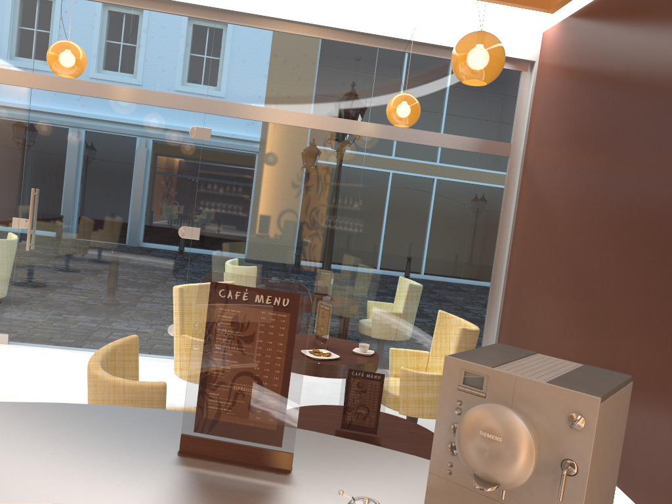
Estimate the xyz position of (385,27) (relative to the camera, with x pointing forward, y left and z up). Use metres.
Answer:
(5.82, -0.50, 2.25)

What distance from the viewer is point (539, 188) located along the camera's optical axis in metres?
5.67

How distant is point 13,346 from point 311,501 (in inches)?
216

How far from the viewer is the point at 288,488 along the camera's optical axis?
3.93 feet

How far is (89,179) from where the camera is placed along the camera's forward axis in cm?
569

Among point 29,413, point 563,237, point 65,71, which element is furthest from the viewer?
point 563,237

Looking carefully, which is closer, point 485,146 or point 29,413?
point 29,413

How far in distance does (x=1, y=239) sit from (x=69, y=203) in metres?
0.73

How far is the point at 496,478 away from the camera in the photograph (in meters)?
0.93

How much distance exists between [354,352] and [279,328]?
9.97ft

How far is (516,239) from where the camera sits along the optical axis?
607 centimetres

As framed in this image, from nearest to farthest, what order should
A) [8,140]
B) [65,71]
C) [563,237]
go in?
[65,71], [563,237], [8,140]

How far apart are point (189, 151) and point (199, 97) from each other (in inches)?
21.3

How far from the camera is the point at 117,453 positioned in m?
1.26

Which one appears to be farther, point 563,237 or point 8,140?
point 8,140

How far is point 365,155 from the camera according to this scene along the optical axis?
599 centimetres

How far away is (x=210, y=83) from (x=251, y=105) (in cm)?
45

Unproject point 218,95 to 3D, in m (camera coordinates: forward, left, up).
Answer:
(5.77, 1.17, 1.55)

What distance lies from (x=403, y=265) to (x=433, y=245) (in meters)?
0.38

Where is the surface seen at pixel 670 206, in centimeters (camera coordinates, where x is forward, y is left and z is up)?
(369, -212, 29)

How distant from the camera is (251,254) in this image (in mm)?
5929

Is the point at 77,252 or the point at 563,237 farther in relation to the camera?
the point at 77,252

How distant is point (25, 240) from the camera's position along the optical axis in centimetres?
566
